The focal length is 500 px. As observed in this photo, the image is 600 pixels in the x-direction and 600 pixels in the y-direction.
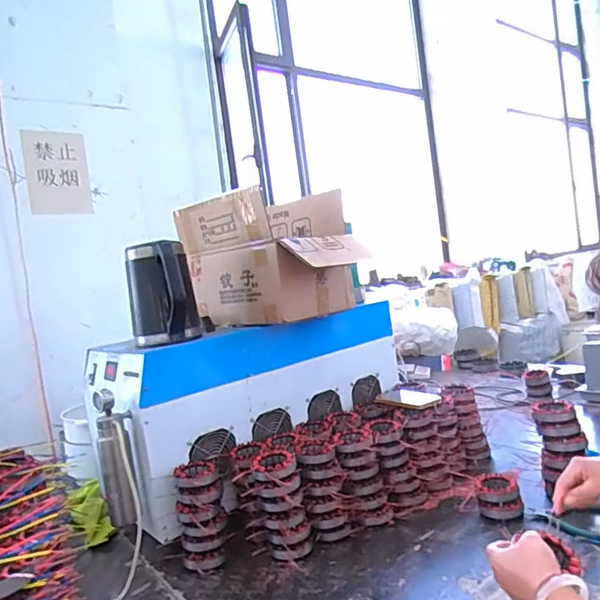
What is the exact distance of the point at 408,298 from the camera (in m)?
2.624

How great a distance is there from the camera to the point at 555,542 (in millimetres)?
696

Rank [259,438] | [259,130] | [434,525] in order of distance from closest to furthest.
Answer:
[434,525], [259,438], [259,130]

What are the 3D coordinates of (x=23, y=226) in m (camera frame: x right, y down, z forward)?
(-0.910, -0.241, 1.646)

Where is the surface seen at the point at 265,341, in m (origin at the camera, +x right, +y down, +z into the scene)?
(-0.079, 0.095, 1.153)

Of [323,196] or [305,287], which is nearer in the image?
[305,287]

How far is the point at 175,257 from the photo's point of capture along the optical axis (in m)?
1.034

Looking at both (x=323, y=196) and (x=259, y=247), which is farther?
(x=323, y=196)

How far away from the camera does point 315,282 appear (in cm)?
115.6

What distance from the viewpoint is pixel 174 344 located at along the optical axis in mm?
1039

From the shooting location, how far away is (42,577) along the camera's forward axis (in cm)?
50.8

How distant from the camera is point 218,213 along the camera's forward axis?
1.202 m

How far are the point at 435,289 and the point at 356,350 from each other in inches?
58.45

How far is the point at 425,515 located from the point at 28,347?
1308mm

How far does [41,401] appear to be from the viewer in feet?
5.509

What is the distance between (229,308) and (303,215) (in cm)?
34.2

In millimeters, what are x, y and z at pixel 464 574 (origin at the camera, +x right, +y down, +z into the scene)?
(275, 461, 840)

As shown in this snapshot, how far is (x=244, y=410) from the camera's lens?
3.684 ft

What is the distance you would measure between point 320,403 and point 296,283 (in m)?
0.337

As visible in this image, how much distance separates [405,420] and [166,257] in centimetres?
63.2

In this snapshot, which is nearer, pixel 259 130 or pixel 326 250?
pixel 326 250

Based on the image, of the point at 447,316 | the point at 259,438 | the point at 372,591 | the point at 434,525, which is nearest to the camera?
the point at 372,591

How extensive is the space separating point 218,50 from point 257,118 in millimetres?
629
